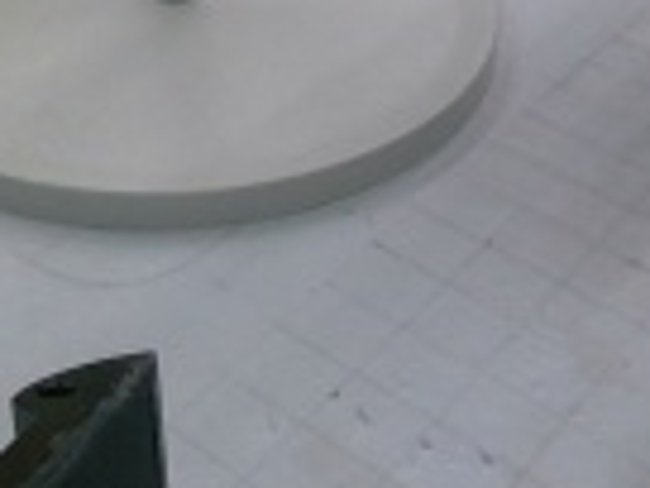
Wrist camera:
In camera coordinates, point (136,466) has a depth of 0.09 m.
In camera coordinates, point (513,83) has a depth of 0.34 m.
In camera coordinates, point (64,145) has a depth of 0.29 m.
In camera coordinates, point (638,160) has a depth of 0.31 m.
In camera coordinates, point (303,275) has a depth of 0.27 m.
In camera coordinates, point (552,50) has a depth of 0.35 m.
